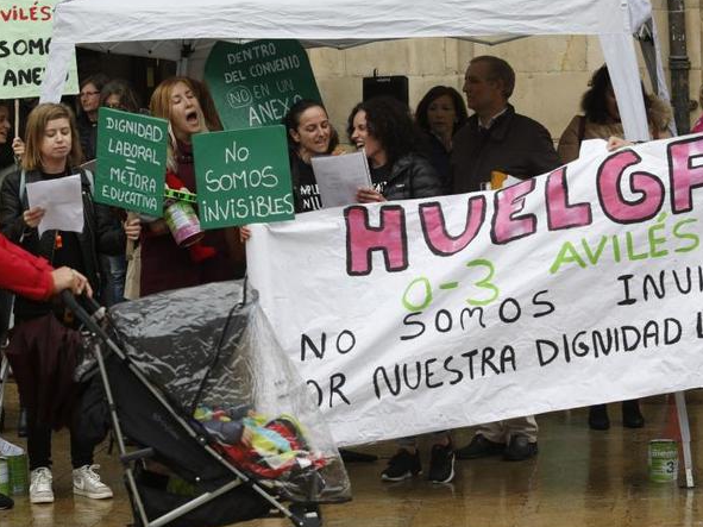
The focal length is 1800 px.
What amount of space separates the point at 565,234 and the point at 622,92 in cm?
79

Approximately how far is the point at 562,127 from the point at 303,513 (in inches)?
256

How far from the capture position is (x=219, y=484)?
6660mm

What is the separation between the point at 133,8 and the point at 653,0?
5.43 metres

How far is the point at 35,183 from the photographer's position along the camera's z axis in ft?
27.2

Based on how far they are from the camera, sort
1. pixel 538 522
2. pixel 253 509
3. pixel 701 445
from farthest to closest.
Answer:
pixel 701 445 > pixel 538 522 > pixel 253 509

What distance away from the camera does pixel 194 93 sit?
29.6 ft

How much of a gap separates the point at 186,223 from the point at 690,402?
12.3 feet

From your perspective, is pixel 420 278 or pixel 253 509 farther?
pixel 420 278

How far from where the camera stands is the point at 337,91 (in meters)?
12.6

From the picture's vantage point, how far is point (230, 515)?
668 centimetres

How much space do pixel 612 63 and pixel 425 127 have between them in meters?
2.66

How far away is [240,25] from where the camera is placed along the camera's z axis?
8574mm

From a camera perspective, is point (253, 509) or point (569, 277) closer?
point (253, 509)

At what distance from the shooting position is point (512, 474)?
354 inches

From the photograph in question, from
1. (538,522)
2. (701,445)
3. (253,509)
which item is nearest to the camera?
(253,509)

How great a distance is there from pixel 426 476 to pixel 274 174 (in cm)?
178

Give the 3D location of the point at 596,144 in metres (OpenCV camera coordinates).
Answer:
(1.15, -0.56, 8.47)

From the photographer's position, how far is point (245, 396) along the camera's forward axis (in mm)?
6740

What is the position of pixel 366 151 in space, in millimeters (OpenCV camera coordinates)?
(77, -558, 9011)

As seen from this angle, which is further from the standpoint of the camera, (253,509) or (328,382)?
(328,382)

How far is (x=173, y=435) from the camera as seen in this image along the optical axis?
21.8 ft

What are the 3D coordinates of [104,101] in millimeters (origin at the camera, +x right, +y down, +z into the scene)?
(-1436, -939, 10444)
